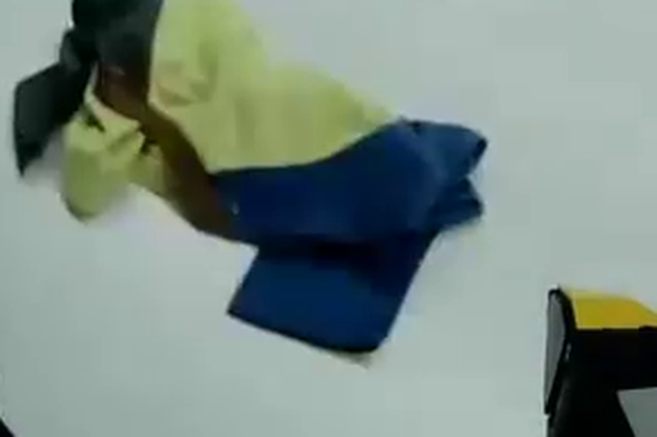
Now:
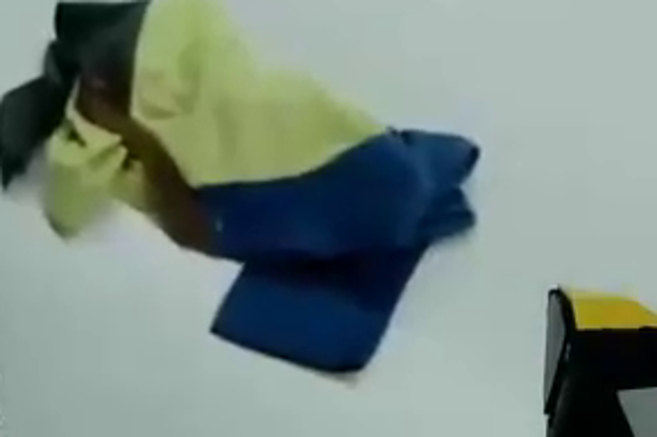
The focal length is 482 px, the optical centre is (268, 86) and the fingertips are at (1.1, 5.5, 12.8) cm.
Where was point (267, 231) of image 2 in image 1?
[282, 216]
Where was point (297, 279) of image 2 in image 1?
[312, 263]
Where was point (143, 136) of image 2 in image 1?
[161, 123]
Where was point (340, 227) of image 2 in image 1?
[354, 213]
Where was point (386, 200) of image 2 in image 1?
[398, 188]
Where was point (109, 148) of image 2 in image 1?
[128, 133]
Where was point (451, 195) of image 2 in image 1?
[460, 185]
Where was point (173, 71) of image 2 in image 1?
[191, 62]
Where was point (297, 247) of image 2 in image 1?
[312, 232]
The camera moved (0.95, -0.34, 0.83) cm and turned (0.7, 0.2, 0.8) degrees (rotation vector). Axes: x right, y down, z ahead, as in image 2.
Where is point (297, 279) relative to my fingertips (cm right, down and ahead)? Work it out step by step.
Same point in image 1: (312, 263)
Lens distortion: small
With the camera's turn undone = (312, 263) rotated by (-0.7, -0.2, -0.8) degrees = (313, 269)
Parallax in x = 313 - 297 = 16 px
Pixels from centre = 313 - 268 = 45 px
Depth = (focal length * move right - pixels from centre * move ahead) / parallax = (482 * 0.95 - 45 * 0.83) / 16 = (457.9 - 37.35) / 16 = 420.55 / 16 = 26.3 cm
Right of the camera ≈ 1.7 cm
Down from the camera ≈ 11.2 cm
Offset = (right, down, depth) - fingertips = (1.7, 11.2, 26.3) - (1.1, 5.5, 12.8) = (0.6, 5.7, 13.5) cm
Between the fingers? no
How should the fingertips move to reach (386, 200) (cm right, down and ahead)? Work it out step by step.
Same point in image 1: (398, 188)
Lens distortion: too large to triangulate
Depth ≈ 25.8 cm
Right of the camera ≈ 6.6 cm
Down from the camera ≈ 6.3 cm
Offset = (right, down, depth) - fingertips = (6.6, 6.3, 25.8) - (1.1, 5.5, 12.8) = (5.5, 0.8, 13.0) cm
Between the fingers? no
